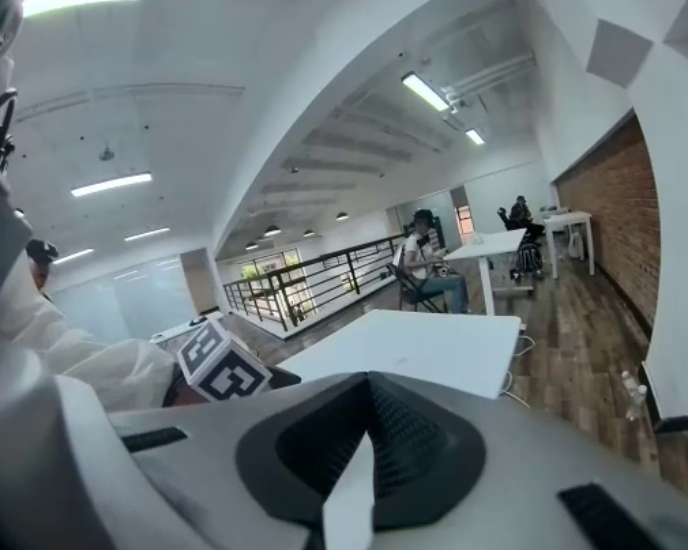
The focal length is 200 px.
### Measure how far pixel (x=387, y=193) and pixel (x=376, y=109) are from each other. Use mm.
2106

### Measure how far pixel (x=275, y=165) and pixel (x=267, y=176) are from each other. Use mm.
233

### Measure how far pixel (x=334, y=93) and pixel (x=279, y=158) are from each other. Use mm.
847

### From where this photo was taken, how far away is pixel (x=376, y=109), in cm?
239.6

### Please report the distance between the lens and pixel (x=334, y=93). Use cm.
101.5

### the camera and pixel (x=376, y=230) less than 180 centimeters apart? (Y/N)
N

